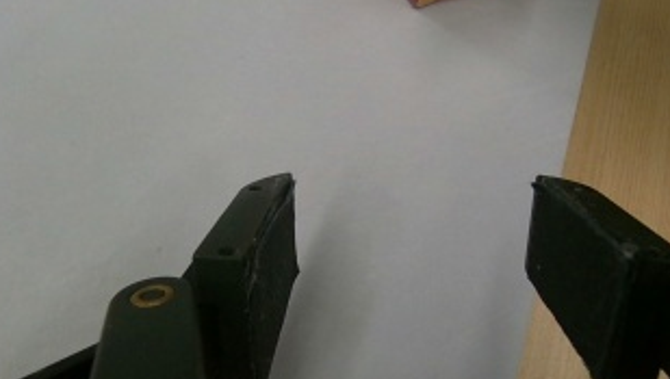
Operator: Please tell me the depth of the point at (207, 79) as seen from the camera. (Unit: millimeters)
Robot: The camera is 164 millimeters from the point at (207, 79).
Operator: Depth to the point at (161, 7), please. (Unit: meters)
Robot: Around 0.171 meters.
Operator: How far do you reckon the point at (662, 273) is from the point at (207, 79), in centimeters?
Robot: About 14.3 centimeters.
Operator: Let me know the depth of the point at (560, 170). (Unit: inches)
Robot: 6.8 inches, roughly.
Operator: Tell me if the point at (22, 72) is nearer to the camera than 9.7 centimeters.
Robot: no
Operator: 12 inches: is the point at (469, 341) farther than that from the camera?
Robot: no
